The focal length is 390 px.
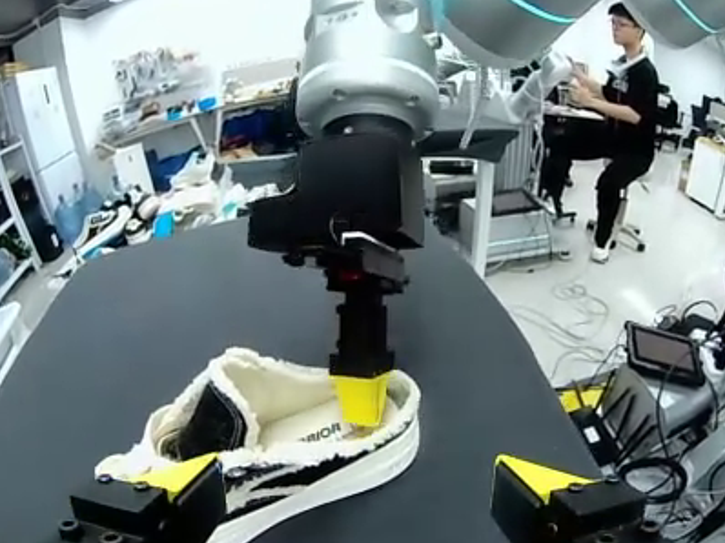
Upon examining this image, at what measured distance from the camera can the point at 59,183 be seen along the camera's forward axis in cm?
313.9

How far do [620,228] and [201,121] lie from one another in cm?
409.2

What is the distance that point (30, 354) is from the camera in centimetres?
41.4

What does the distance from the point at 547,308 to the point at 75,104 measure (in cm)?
490.8

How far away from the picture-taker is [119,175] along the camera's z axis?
3.07 meters

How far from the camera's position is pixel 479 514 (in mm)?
214

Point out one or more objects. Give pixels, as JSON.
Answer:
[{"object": "shoe", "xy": [265, 445]}]

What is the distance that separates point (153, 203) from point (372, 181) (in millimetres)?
1376

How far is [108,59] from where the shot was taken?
335.3cm

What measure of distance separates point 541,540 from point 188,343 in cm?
41.0

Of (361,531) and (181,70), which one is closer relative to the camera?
(361,531)

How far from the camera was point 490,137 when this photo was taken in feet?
4.26

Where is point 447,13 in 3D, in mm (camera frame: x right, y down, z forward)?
(60, -191, 231)

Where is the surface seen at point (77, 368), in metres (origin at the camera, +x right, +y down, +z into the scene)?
(-0.361, 0.109, 0.377)

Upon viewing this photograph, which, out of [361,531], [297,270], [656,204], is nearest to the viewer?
[361,531]

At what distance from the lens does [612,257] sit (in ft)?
6.22

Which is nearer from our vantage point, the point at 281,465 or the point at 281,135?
the point at 281,465

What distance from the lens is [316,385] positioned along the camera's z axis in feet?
0.84
